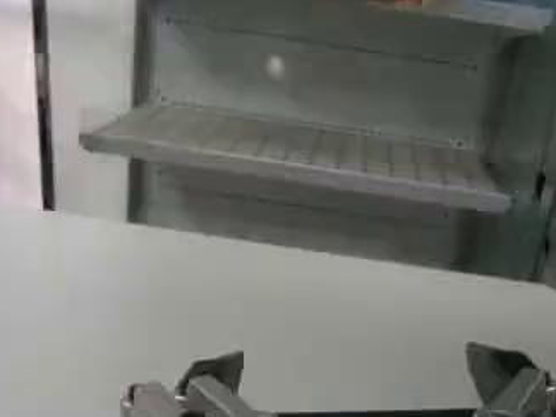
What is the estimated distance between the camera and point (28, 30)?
1818 millimetres

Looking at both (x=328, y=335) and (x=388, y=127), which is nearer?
(x=328, y=335)

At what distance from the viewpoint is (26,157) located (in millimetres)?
1947

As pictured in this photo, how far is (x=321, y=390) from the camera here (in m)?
0.398

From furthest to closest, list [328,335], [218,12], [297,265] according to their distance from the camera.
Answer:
1. [218,12]
2. [297,265]
3. [328,335]

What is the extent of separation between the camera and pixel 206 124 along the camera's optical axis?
55.17 inches

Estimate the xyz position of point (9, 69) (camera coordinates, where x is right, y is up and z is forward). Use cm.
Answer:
(-81.1, 42.0, 186.5)

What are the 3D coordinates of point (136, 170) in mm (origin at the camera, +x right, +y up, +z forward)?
(-374, 99, 1594)

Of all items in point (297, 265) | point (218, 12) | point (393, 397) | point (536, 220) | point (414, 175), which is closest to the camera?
point (393, 397)

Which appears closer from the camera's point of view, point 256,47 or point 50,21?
point 50,21

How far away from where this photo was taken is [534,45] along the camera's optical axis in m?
1.137

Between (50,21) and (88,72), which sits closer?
(50,21)

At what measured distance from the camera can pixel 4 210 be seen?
0.655 metres

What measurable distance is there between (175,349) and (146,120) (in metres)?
1.012

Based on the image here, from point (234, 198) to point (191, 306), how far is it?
1093mm

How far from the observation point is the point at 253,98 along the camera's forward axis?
1517 millimetres

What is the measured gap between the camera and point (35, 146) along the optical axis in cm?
193.1

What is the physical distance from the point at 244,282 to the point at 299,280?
54 mm

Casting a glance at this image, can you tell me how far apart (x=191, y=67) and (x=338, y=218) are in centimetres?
54.8

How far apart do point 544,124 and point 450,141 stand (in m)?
0.445

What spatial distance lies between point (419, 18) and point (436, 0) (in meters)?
0.365

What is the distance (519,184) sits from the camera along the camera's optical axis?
43.90 inches

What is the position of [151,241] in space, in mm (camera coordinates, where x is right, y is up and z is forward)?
(-130, -35, 613)
